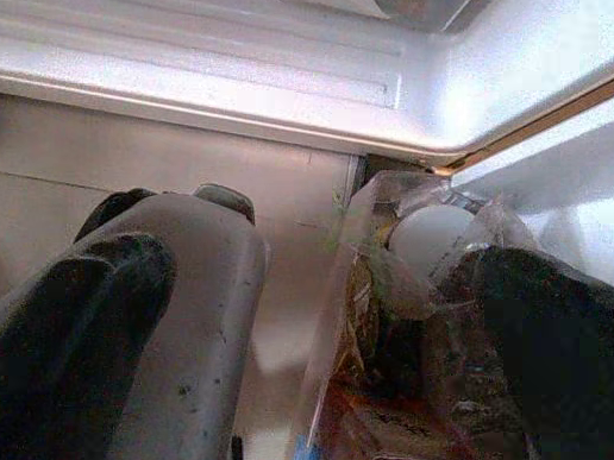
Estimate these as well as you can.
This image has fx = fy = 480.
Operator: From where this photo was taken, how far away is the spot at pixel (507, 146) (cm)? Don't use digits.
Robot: Thirty-seven centimetres.
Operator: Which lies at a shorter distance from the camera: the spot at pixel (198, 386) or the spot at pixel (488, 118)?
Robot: The spot at pixel (198, 386).
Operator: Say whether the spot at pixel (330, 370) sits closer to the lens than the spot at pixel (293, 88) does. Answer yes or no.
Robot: Yes.
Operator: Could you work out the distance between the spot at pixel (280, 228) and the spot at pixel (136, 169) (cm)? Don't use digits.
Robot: Eighteen centimetres.
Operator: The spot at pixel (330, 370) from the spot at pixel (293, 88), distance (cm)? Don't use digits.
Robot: Twenty-eight centimetres.
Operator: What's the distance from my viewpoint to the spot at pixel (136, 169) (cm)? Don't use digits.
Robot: Fifty-six centimetres.
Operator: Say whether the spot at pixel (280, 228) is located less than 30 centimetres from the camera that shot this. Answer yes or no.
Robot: No.
